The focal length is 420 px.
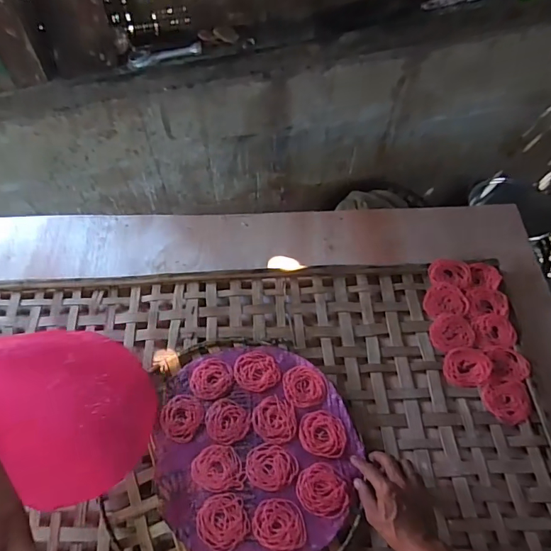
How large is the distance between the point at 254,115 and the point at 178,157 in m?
0.263

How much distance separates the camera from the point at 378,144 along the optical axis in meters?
1.479

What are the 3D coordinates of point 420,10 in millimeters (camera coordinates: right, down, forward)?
(370, -683, 1233)

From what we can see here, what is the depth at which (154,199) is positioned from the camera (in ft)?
4.660

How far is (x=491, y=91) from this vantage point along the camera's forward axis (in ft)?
4.814

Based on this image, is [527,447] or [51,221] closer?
[527,447]

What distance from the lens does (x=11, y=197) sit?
49.61 inches

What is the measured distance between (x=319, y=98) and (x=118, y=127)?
1.937 ft

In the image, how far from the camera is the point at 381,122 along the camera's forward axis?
1.414 meters

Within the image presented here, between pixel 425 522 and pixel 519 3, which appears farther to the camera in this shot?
pixel 519 3

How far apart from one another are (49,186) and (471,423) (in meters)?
1.285

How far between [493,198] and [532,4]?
0.664 m

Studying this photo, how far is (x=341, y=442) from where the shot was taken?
659 millimetres

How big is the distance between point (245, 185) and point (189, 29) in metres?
0.478

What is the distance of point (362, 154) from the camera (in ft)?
4.923

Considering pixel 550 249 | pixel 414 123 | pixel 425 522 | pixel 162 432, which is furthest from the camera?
pixel 550 249

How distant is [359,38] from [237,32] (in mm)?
338

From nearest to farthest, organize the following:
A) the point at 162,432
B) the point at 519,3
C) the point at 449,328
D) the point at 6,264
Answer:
the point at 162,432, the point at 449,328, the point at 6,264, the point at 519,3

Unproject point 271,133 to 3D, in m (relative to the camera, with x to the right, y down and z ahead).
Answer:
(-0.023, -0.420, 1.340)

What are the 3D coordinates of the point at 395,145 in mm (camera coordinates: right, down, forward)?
(389, -420, 1513)

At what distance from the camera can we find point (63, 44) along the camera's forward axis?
3.429ft

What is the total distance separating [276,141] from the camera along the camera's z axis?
53.89 inches

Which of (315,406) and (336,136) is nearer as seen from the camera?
(315,406)
